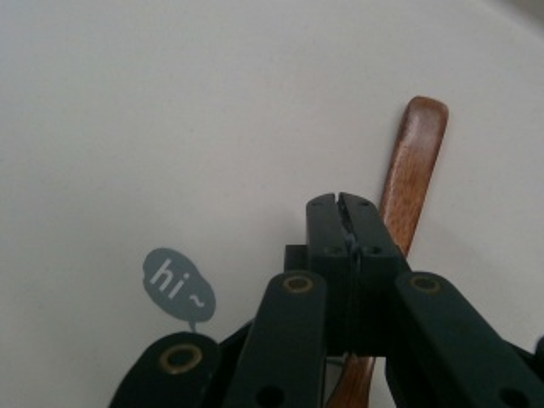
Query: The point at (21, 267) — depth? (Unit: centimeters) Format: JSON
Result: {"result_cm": 14.6}
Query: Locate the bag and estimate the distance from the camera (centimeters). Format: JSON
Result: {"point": null, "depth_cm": null}
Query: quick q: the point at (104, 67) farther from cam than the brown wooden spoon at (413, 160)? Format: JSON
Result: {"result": true}
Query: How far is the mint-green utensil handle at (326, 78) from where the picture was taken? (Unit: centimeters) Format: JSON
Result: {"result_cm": null}
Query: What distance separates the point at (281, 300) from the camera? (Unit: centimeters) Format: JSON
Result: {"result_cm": 6.6}
